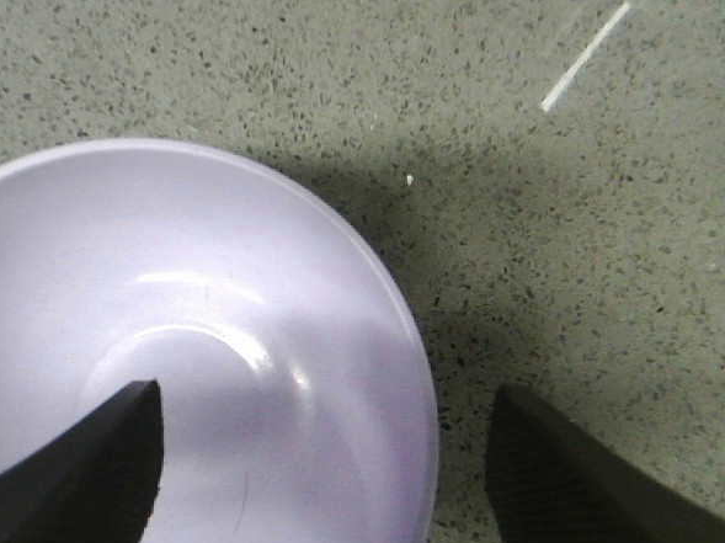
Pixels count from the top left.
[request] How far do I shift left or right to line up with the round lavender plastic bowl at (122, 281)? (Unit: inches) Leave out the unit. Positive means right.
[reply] -2.4
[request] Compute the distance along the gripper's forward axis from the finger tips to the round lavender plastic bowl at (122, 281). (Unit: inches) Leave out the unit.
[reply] 2.5
